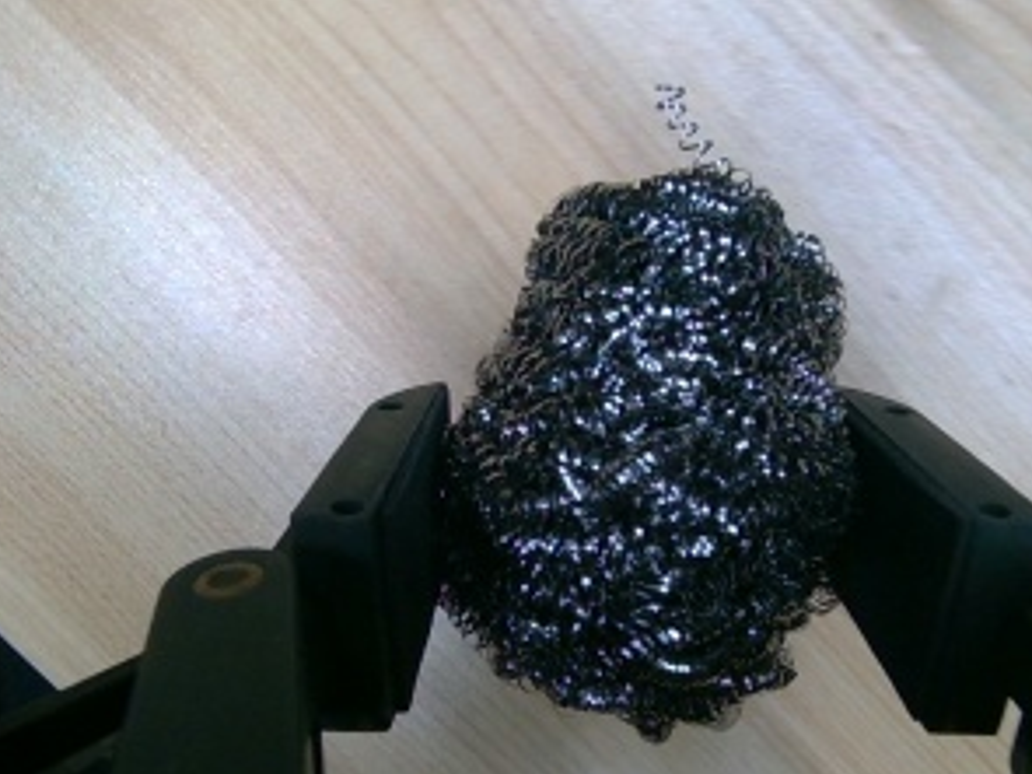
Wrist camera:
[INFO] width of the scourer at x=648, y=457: 45mm
